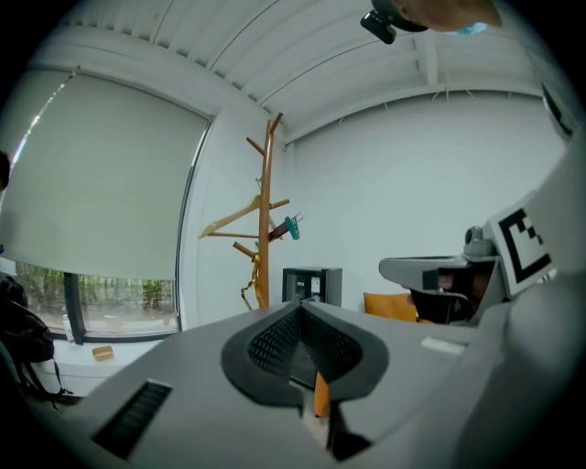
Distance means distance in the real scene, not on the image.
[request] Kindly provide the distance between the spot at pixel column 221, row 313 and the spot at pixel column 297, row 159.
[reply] 195cm.
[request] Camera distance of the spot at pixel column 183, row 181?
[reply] 99cm.
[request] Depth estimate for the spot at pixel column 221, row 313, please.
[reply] 96cm.
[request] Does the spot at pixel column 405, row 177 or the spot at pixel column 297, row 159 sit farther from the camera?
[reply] The spot at pixel column 297, row 159.
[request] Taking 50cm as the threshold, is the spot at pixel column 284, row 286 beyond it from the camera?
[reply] Yes.
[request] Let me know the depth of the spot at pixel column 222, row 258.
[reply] 104cm.
